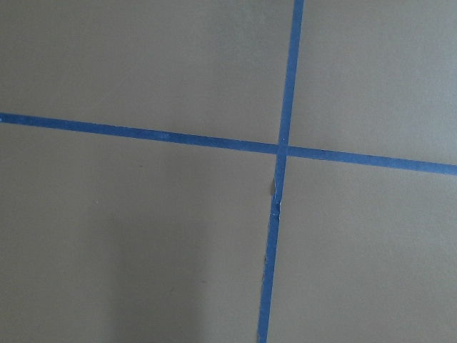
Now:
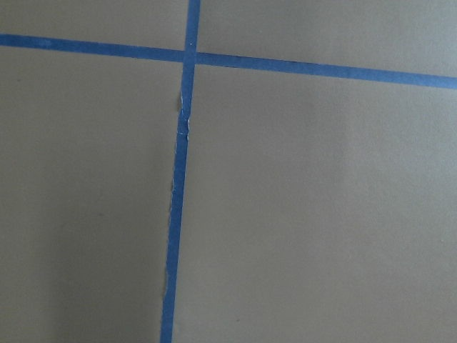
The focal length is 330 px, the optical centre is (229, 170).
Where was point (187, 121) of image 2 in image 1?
[279, 203]
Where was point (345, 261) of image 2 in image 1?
[414, 331]
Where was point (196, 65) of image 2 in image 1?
[288, 157]
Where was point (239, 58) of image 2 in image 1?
[324, 152]
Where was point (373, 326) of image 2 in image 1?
out of view
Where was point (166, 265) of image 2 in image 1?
[258, 328]
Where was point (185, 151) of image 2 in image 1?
[276, 229]
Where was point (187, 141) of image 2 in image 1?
[278, 221]
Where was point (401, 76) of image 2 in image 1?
out of view
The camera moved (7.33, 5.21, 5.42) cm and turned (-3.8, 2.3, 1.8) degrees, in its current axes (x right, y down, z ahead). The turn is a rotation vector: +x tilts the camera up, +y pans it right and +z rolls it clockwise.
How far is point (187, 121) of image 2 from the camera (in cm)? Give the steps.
Same point in image 1: (279, 203)
Lens distortion: small
Without the rotation = (279, 203) rotated by (3.8, -2.3, -1.8) degrees = (266, 180)
Shift in x = 266 - 187 = 79 px
Pixels from centre = 266 - 229 = 37 px
Depth = (focal length · move right - pixels from centre · move ahead) / shift = (330 · 7.33 - 37 · 5.42) / 79 = (2418.9 - 200.54) / 79 = 2218.36 / 79 = 28.1 cm
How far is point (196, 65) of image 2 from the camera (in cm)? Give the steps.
Same point in image 1: (288, 157)
Lens distortion: small
Without the rotation = (288, 157) rotated by (3.8, -2.3, -1.8) degrees = (274, 134)
Shift in x = 274 - 196 = 78 px
Pixels from centre = 274 - 229 = 45 px
Depth = (focal length · move right - pixels from centre · move ahead) / shift = (330 · 7.33 - 45 · 5.42) / 78 = (2418.9 - 243.9) / 78 = 2175 / 78 = 27.9 cm
